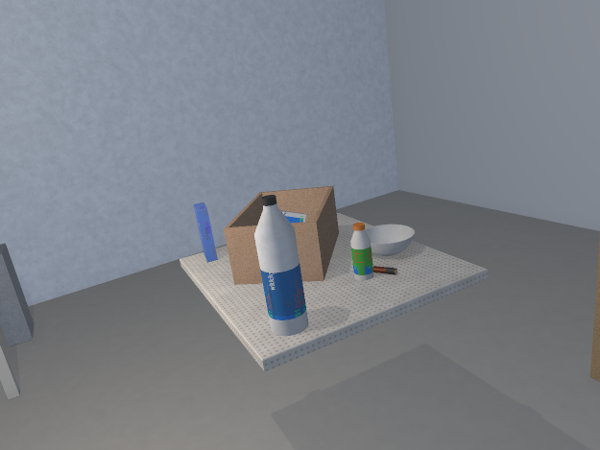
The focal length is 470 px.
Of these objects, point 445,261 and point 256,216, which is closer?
point 445,261

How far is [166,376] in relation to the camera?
8.470ft

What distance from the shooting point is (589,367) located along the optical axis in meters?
2.186

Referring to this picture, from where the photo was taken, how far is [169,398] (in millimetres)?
2394

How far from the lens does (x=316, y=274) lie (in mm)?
1298

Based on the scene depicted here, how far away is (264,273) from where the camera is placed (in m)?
1.023

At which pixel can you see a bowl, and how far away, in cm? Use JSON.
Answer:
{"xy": [390, 236], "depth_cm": 148.4}

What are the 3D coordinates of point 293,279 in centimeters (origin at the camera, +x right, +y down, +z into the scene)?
(-1.4, 11.8, 102.1)

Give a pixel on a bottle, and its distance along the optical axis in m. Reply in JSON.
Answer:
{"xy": [361, 253], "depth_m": 1.243}

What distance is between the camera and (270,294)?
40.65 inches

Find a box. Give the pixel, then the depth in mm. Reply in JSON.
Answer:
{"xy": [205, 231], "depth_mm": 1526}

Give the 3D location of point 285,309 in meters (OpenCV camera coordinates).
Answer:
(-0.031, 0.185, 1.034)

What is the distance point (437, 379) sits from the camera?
225.0 centimetres

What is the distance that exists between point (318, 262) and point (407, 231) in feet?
1.095

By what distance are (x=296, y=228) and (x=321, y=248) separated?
0.090 meters

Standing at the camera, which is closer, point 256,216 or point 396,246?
point 396,246

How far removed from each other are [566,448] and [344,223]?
119.5 centimetres

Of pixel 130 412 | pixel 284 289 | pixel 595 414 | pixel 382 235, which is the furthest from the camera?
pixel 130 412

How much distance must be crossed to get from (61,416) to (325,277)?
184.0 centimetres

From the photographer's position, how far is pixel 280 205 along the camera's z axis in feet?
5.398
